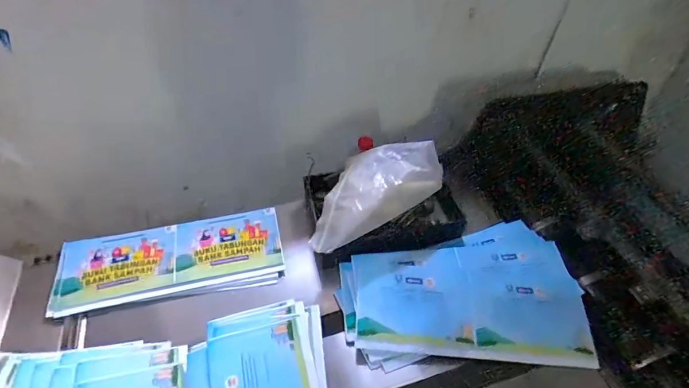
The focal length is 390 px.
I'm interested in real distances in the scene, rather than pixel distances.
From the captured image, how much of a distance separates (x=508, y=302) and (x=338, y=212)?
0.264 m

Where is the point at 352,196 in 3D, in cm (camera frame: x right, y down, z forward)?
(1.1, 0.3, 56.8)

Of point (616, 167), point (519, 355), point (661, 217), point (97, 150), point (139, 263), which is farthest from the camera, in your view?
point (97, 150)

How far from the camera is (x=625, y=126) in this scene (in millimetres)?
415

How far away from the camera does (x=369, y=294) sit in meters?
0.536

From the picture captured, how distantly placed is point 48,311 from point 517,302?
63.4 centimetres

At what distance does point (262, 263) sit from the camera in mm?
587

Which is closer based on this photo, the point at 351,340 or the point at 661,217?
the point at 661,217

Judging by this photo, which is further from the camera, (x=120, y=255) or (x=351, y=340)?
(x=120, y=255)

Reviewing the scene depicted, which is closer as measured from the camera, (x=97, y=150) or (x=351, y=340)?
(x=351, y=340)

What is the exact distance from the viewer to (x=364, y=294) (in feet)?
1.755

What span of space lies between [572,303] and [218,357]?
0.478 m

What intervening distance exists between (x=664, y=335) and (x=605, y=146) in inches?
9.60

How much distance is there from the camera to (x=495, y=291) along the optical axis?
21.45 inches

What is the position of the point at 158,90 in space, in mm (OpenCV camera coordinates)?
(-361, -201, 760)

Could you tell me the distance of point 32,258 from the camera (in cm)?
59.2

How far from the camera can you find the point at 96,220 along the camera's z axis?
2.638ft

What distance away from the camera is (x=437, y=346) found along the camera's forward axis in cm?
51.1

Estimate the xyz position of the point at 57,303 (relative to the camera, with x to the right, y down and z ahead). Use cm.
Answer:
(-38.8, 14.9, 53.1)

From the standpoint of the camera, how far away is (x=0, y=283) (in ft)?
1.808

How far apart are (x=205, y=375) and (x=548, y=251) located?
0.511 meters

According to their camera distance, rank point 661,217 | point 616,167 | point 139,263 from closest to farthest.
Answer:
point 661,217 → point 616,167 → point 139,263

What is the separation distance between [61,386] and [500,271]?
56.5cm
